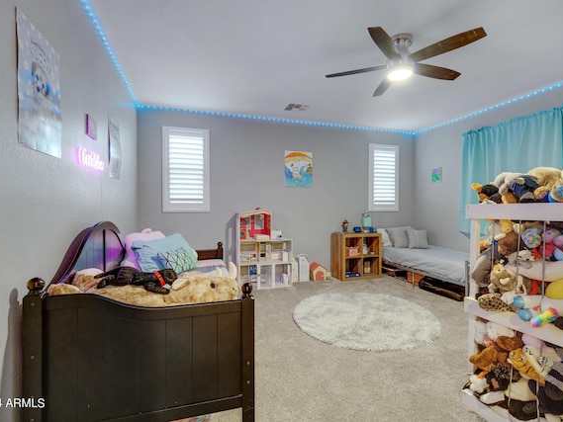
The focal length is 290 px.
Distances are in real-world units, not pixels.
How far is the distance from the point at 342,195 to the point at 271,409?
3754 mm

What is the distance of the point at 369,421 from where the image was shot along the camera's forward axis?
5.19ft

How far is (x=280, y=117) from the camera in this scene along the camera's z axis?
4441 millimetres

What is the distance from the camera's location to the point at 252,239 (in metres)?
4.26

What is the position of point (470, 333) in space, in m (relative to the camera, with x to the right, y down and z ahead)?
(1.04, 0.68, 1.54)

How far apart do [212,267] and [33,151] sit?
2.05 metres

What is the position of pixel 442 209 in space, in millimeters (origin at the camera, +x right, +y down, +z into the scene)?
(2732, -32, 4760)

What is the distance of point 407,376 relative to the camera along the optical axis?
199 cm

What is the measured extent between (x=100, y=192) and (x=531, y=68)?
13.5ft

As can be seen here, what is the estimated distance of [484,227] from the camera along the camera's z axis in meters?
3.68

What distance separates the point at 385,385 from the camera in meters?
1.88

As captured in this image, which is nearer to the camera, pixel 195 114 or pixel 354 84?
pixel 354 84

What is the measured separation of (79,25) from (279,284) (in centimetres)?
357

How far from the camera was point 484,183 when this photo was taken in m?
3.96

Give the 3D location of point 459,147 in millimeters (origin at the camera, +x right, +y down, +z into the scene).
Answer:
(2805, -995, 4418)

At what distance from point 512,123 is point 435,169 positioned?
138 cm

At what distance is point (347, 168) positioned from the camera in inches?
196

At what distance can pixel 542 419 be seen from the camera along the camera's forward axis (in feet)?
4.06

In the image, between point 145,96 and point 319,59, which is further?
point 145,96

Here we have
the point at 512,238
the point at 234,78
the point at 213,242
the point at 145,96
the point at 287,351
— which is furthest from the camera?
the point at 213,242

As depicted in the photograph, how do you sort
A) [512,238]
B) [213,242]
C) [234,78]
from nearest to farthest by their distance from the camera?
[512,238], [234,78], [213,242]

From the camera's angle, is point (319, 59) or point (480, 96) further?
point (480, 96)

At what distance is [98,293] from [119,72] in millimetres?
2483
